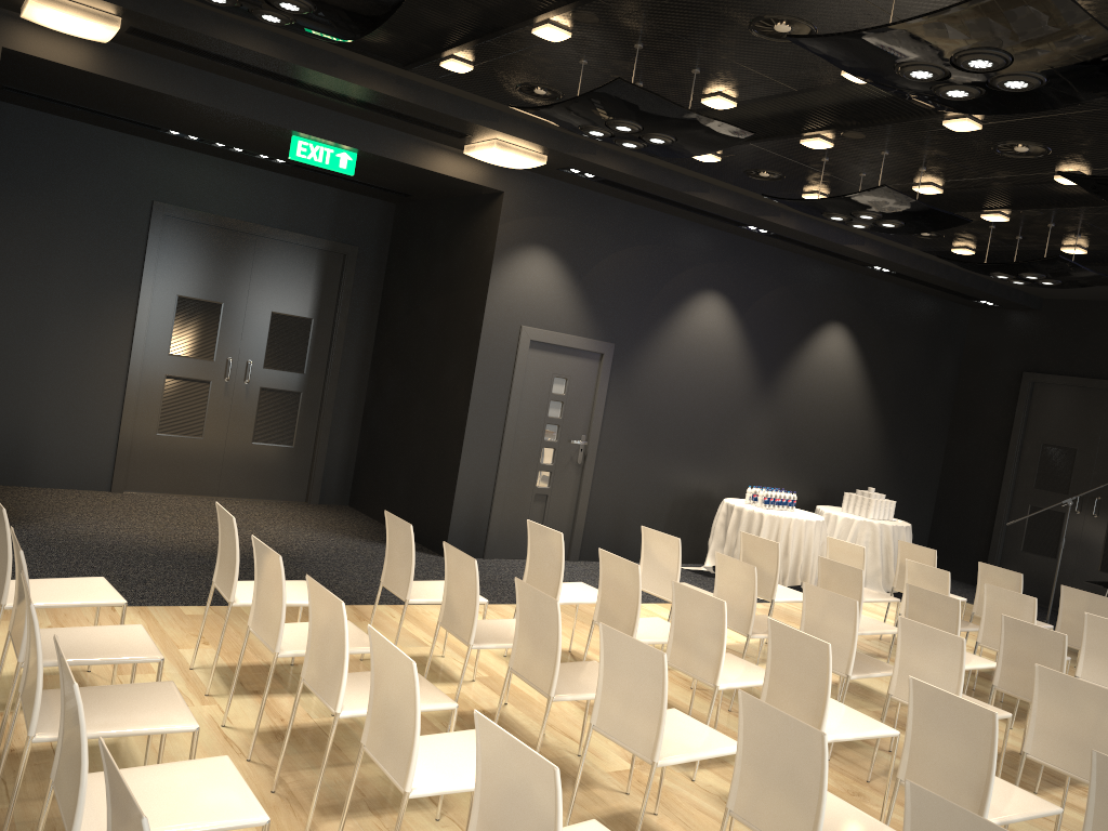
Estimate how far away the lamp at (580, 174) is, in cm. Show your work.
Edge pixels: (563, 168), (594, 177)
Real span ≈ 27.8 cm
Apparent span = √((594 − 563)² + (177 − 168)²) = 32 px
Focal length ≈ 960 px
Depth = focal length × real span / apparent span = 960 × 27.8 / 32 = 834.0 cm
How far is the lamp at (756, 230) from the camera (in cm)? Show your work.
Edge pixels: (744, 225), (772, 233)
Real span ≈ 29.0 cm
Apparent span = √((772 − 744)² + (233 − 225)²) = 29 px
Depth = focal length × real span / apparent span = 960 × 29.0 / 29 = 960.0 cm
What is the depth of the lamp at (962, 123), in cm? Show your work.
Edge pixels: (942, 123), (982, 124)
Real span ≈ 23.6 cm
Apparent span = √((982 − 942)² + (124 − 123)²) = 40 px
Depth = focal length × real span / apparent span = 960 × 23.6 / 40 = 566.4 cm
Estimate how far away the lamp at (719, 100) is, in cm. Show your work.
Edge pixels: (701, 102), (736, 102)
Real span ≈ 22.6 cm
Apparent span = 736 − 701 = 35 px
Depth = focal length × real span / apparent span = 960 × 22.6 / 35 = 619.9 cm
